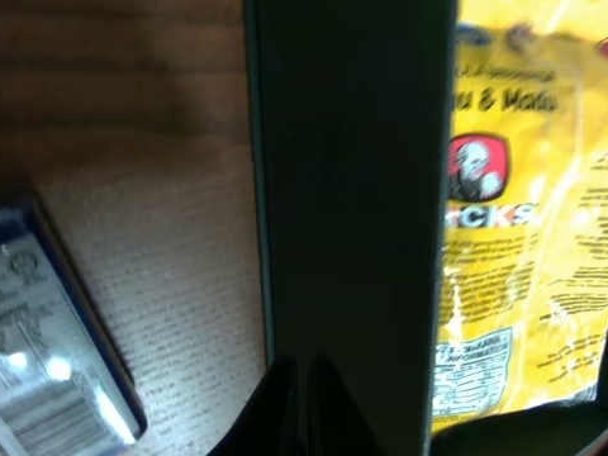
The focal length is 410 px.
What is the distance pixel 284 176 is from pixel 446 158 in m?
0.051

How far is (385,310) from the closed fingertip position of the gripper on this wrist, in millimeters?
26

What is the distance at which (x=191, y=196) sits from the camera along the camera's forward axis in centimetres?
13.8

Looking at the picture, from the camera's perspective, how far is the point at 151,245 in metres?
0.135

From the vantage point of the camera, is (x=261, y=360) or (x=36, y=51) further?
(x=261, y=360)

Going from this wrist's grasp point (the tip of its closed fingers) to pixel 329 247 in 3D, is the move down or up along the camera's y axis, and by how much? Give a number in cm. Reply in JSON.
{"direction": "up", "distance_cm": 2.9}

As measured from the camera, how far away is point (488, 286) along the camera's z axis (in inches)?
4.46

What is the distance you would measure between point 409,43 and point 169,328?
119 millimetres

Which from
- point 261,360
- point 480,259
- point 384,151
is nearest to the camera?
point 384,151

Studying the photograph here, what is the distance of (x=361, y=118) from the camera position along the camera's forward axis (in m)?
0.090

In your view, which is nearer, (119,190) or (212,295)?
(119,190)

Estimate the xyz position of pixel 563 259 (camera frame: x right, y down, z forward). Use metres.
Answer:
(0.075, 0.009, 0.119)

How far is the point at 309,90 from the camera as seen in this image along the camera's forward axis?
0.102m

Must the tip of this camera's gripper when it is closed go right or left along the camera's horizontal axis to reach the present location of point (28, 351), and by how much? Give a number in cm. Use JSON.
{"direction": "left", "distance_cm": 6.7}

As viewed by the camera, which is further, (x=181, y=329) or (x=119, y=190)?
(x=181, y=329)

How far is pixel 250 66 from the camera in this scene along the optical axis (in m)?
0.135

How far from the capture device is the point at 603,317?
0.453 ft

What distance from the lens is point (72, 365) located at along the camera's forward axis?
0.355 feet

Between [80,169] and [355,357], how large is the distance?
0.095 meters

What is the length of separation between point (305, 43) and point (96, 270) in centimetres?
9.2

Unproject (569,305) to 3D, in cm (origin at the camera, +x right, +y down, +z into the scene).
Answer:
(8.2, 2.4, 12.8)

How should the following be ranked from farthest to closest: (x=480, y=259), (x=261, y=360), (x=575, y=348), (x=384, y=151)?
1. (x=261, y=360)
2. (x=575, y=348)
3. (x=480, y=259)
4. (x=384, y=151)

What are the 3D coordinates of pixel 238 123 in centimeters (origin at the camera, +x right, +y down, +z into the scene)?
(-2.2, -3.6, 14.0)

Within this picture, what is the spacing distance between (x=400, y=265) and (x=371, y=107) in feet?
0.114

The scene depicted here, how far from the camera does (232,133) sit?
0.459 ft

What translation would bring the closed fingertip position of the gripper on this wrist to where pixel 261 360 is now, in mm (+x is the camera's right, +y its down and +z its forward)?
(-16, 21, 74)

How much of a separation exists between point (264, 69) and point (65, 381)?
0.101 meters
